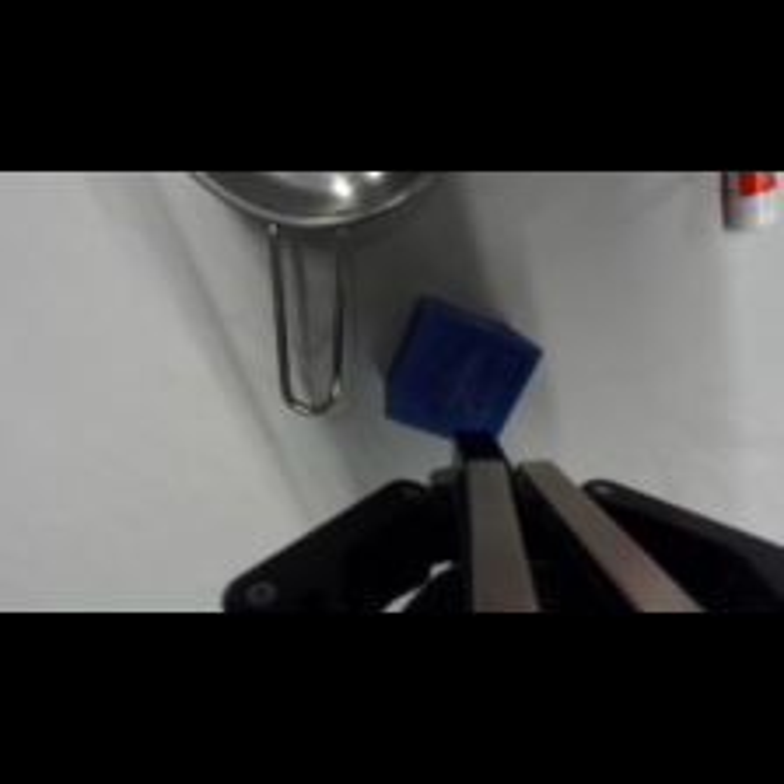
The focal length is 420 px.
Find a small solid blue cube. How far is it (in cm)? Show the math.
Pixel: (453, 372)
Edges: (401, 354), (515, 399)
Size in pixels = sqrt((515 - 401)**2 + (399 - 354)**2) = 123 px
Real size ~ 5.7 cm
Distance from the camera = focal length * real size / size in pixels = 420 * 5.7 / 123 = 19.5 cm
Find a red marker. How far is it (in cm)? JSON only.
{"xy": [750, 197], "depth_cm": 20.5}
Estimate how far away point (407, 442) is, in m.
0.26
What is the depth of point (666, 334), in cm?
24.0
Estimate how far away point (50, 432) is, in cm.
25.1
